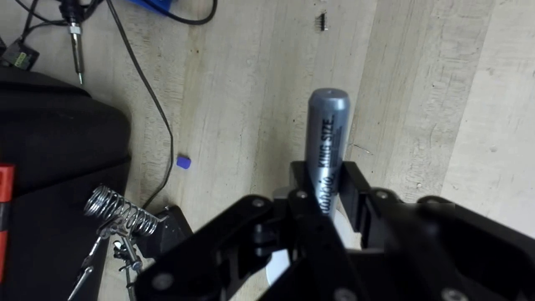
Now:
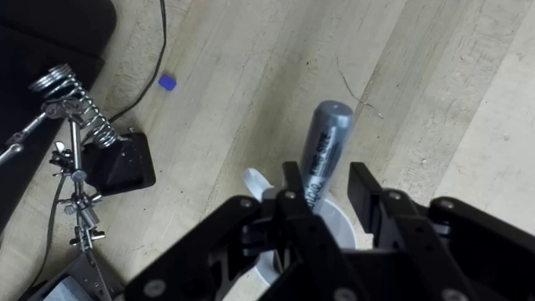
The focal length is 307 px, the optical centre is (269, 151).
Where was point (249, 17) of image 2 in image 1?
[234, 92]
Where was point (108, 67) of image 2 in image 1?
[135, 159]
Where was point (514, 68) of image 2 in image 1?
[487, 83]
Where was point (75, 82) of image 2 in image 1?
[114, 194]
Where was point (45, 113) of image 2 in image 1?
[100, 237]
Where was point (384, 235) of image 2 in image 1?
on the gripper
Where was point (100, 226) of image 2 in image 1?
hidden
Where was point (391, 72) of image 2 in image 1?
[369, 112]
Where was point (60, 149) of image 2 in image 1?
[118, 247]
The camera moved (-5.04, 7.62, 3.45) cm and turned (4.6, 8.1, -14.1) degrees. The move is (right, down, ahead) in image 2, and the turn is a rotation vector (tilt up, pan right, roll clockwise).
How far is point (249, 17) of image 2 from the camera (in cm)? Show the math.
Same point in image 1: (234, 92)
Lens distortion: small
Corrected for the turn = (234, 92) rotated by (-4.6, -8.1, 14.1) degrees = (203, 104)
Disparity in y = 104 − 17 = 87 px
Pixels from centre = 104 − 151 = -47 px
Depth = (focal length × move down − pixels from centre × move ahead) / disparity = (307 × 7.62 − (-47) × 3.45) / 87 = (2339.34 − (-162.15)) / 87 = 2501.49 / 87 = 28.8 cm
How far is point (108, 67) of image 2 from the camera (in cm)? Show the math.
Same point in image 1: (135, 159)
Lens distortion: small
Corrected for the turn = (135, 159) rotated by (-4.6, -8.1, 14.1) degrees = (79, 144)
Disparity in y = 144 − 67 = 77 px
Pixels from centre = 144 − 151 = -7 px
Depth = (focal length × move down − pixels from centre × move ahead) / disparity = (307 × 7.62 − (-7) × 3.45) / 77 = (2339.34 − (-24.15)) / 77 = 2363.49 / 77 = 30.7 cm
